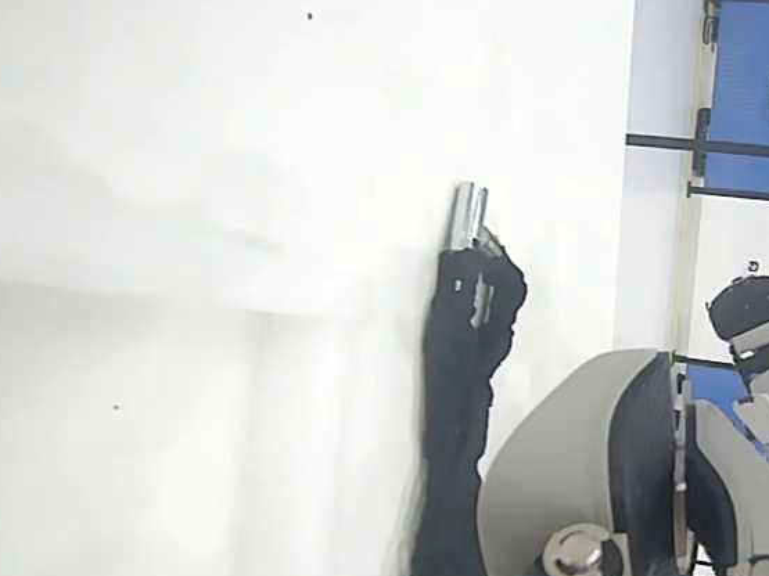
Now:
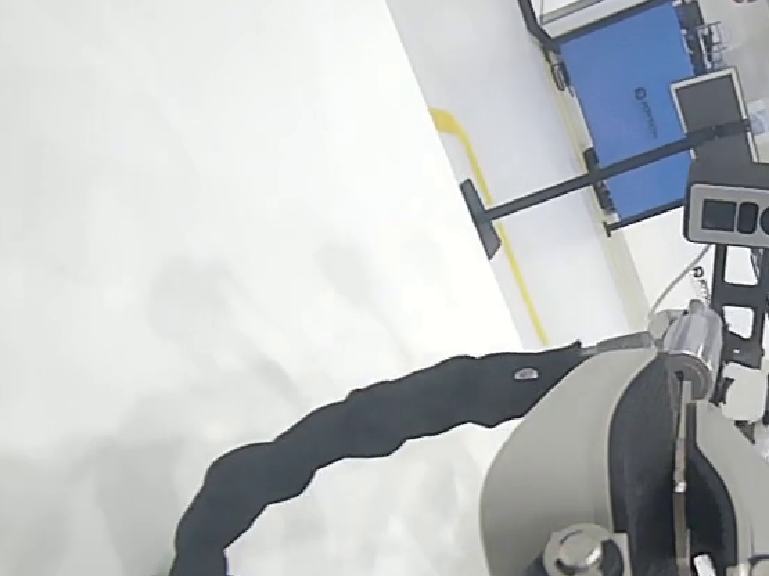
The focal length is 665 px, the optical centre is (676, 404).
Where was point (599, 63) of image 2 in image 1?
[750, 32]
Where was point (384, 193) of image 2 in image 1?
[574, 145]
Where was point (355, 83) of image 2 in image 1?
[588, 46]
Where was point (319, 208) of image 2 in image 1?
[533, 150]
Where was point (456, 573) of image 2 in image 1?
hidden
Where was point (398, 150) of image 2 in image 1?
[594, 109]
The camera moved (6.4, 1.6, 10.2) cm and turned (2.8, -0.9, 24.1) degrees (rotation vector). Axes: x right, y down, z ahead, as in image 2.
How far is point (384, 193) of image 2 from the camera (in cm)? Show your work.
In image 1: (574, 145)
Lens distortion: small
Without the rotation = (574, 145) rotated by (-2.8, 0.9, -24.1) degrees = (498, 242)
Disparity in x = 498 - 384 = 114 px
Pixels from centre = 498 - 676 = -178 px
Depth = (focal length * move right - pixels from centre * move ahead) / disparity = (665 * 6.4 - (-178) * 10.2) / 114 = (4256 - (-1815.6)) / 114 = 6071.6 / 114 = 53.3 cm
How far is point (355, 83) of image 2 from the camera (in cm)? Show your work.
In image 1: (588, 46)
Lens distortion: too large to triangulate
Depth by eye ≈ 52.5 cm
